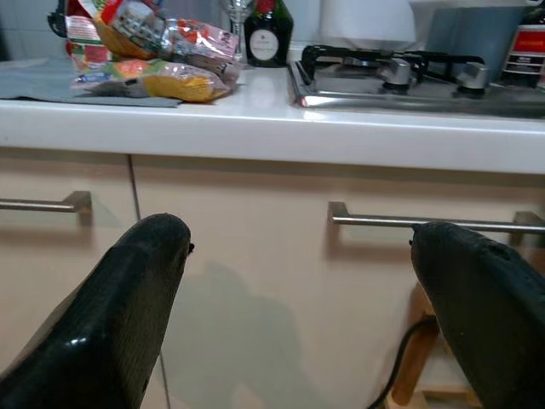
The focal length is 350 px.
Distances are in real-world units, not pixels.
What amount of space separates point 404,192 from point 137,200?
25.2cm

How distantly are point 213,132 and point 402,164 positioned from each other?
0.525 ft

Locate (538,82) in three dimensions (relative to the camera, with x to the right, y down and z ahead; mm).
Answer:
(436, -192, 559)

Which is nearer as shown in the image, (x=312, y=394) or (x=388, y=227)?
(x=388, y=227)

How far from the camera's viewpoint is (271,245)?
350 millimetres

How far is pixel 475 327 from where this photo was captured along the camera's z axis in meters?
0.07

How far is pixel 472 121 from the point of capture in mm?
304

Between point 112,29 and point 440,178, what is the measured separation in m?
0.32

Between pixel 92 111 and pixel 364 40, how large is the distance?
44.0 cm

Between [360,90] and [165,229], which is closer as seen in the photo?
[165,229]

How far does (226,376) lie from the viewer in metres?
0.44

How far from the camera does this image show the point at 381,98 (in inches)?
12.86

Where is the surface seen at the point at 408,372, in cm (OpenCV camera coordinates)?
(15.6, 19.5, 39.0)

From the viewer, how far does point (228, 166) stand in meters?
0.31

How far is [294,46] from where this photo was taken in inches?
29.20

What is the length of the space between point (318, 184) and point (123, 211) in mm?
191

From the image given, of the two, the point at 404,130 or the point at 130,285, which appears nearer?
the point at 130,285

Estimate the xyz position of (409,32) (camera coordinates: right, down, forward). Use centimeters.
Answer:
(22.0, -26.5, 54.4)

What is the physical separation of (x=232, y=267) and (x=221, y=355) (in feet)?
0.45

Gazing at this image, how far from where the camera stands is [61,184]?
0.33m

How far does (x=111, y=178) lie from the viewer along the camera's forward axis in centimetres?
32.2

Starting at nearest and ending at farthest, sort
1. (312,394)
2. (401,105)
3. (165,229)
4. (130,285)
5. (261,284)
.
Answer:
(130,285) → (165,229) → (401,105) → (261,284) → (312,394)

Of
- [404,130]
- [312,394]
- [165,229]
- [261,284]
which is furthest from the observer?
[312,394]
